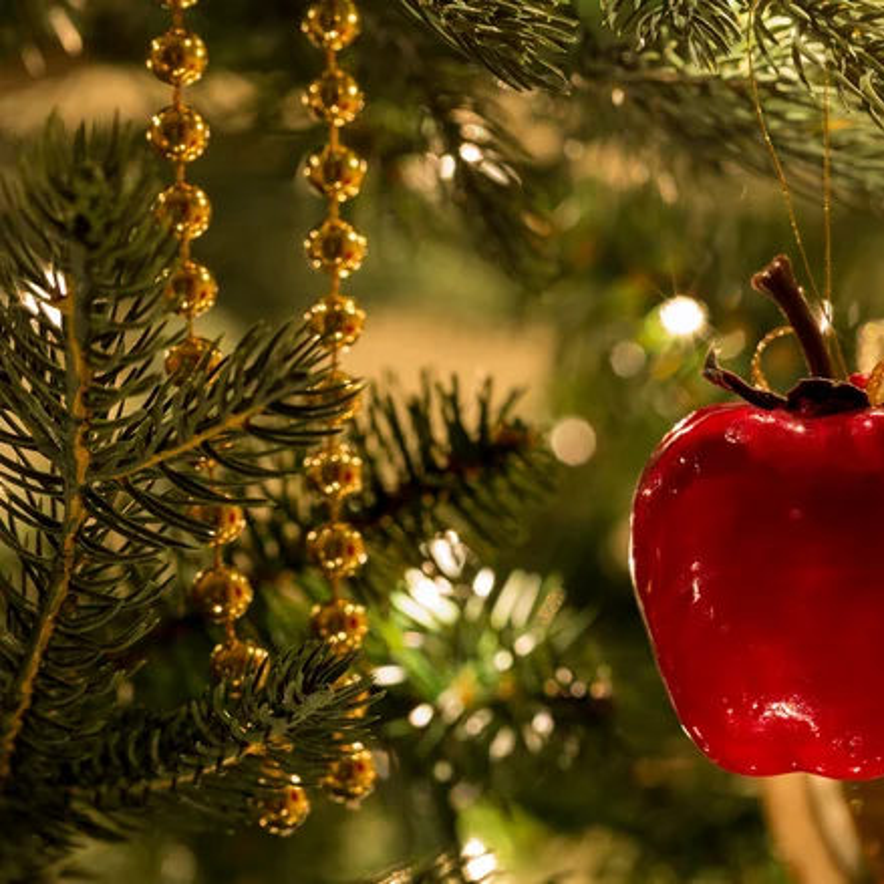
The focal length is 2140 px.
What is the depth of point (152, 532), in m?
0.25
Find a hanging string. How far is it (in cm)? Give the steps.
Position in the image: (776, 156)
Endpoints: (752, 9), (814, 297)
Apparent span = √((814 − 752)² + (297 − 9)²) = 295 px
Physical span ≈ 3.9 cm
Depth = focal length × physical span ÷ apparent span = 2140 × 3.9 ÷ 295 = 28.3 cm
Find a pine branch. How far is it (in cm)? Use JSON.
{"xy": [800, 148], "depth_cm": 31.5}
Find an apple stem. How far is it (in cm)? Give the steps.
Position in the image: (796, 315)
Endpoints: (770, 264), (834, 379)
Apparent span = √((834 − 770)² + (379 − 264)²) = 132 px
Physical span ≈ 1.7 cm
Depth = focal length × physical span ÷ apparent span = 2140 × 1.7 ÷ 132 = 27.6 cm
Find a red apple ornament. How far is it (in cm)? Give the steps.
Position in the image: (828, 570)
Endpoints: (780, 260), (860, 776)
Apparent span = √((860 − 780)² + (776 − 260)²) = 522 px
Physical span ≈ 6.5 cm
Depth = focal length × physical span ÷ apparent span = 2140 × 6.5 ÷ 522 = 26.6 cm
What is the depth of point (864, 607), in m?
0.26
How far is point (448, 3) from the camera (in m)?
0.26
